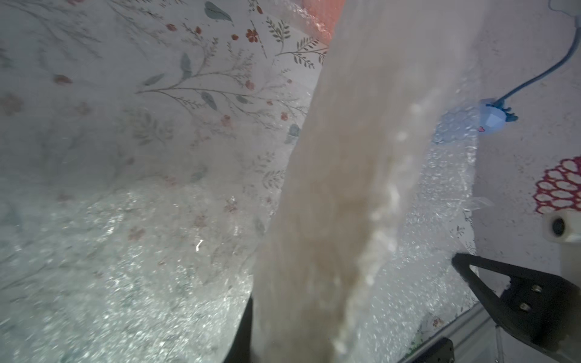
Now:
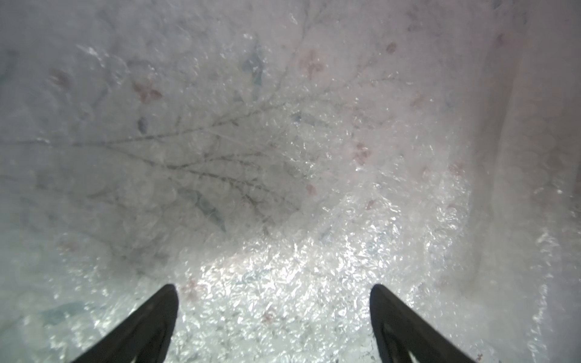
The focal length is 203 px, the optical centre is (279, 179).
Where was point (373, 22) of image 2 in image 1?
[106, 156]
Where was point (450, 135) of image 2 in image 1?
[209, 194]
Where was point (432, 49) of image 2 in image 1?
[165, 151]
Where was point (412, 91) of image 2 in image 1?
[160, 181]
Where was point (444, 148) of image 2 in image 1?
[208, 203]
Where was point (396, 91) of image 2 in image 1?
[146, 186]
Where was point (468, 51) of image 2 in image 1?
[196, 140]
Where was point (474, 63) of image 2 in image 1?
[205, 145]
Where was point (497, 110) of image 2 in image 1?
[242, 163]
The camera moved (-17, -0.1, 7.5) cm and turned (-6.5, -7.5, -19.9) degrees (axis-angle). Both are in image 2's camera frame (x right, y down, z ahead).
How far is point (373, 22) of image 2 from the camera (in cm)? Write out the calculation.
Match in image 1: (106, 156)
Lens distortion: small, but non-square pixels can throw off triangulation
Depth by eye ≈ 12.1 cm
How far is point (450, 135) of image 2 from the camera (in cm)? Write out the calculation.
Match in image 1: (209, 194)
Lens distortion: small
Corrected for the turn = (209, 194) rotated by (6.5, 7.5, 19.9) degrees = (240, 152)
Parallax in x = 240 - 450 = -210 px
Pixels from centre = 240 - 279 = -39 px
Depth = (focal length · move right - pixels from centre · move ahead) / parallax = (203 · (-17) - (-39) · 7.5) / (-210) = (-3451 - (-292.5)) / (-210) = -3158.5 / (-210) = 15.0 cm
